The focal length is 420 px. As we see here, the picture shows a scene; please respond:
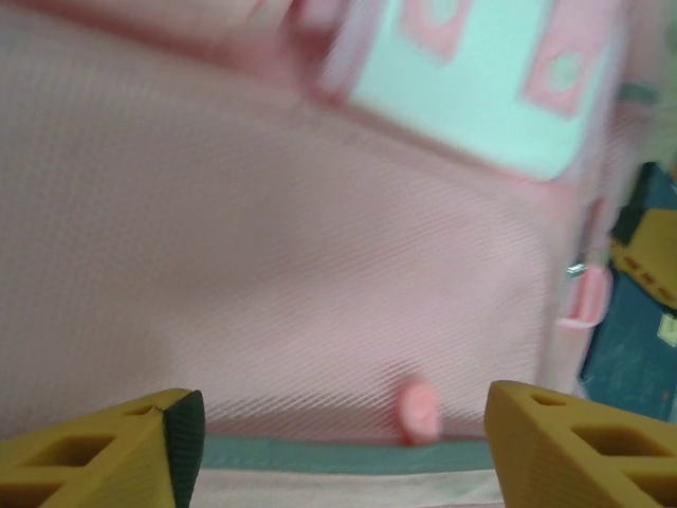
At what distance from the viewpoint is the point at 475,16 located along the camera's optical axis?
0.407ft

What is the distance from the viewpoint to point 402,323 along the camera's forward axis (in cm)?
13.1

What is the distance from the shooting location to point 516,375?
5.95 inches

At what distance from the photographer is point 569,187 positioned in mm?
162

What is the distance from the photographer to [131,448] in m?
0.066

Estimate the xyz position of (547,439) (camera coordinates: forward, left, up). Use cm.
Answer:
(6.7, -3.4, -3.0)

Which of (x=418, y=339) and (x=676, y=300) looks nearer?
(x=418, y=339)

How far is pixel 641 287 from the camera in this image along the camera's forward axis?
0.233 meters

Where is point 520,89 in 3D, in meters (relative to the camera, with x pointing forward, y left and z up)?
(0.139, -0.063, 0.056)

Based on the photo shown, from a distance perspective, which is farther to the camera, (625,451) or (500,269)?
(500,269)

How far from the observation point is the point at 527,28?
13.4 cm

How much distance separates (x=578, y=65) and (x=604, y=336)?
0.708 ft

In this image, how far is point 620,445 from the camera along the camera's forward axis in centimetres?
7.0

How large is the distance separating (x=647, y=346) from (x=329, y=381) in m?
0.321

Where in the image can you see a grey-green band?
(349,455)

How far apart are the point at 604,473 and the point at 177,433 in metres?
0.074

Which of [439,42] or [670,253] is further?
[670,253]

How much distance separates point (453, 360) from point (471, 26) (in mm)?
106
